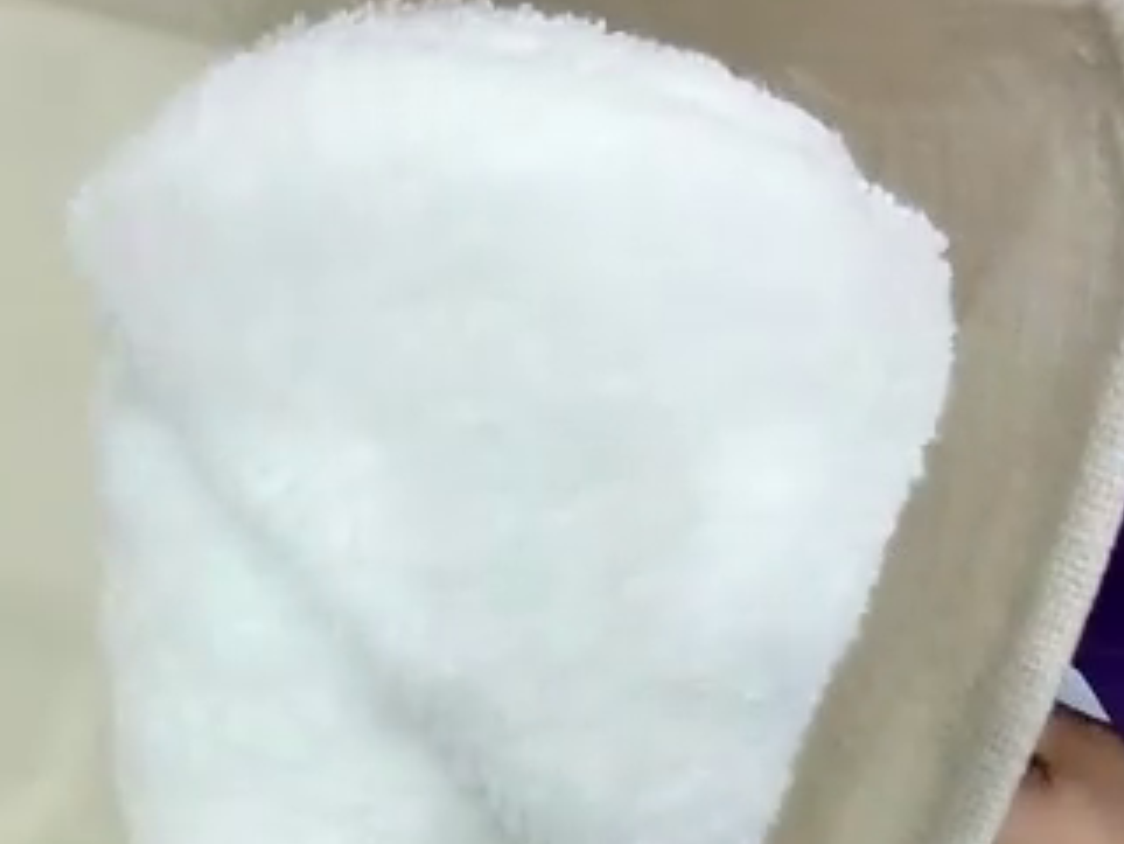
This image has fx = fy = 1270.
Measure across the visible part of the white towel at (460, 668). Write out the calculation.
Actual span ≈ 6.3 cm
Endpoints: (110, 695), (853, 638)
Span in pixels = sqrt((853 - 110)^2 + (695 - 638)^2) = 745 px
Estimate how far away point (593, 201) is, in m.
0.09
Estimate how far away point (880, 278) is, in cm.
9.1
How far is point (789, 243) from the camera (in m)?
0.09
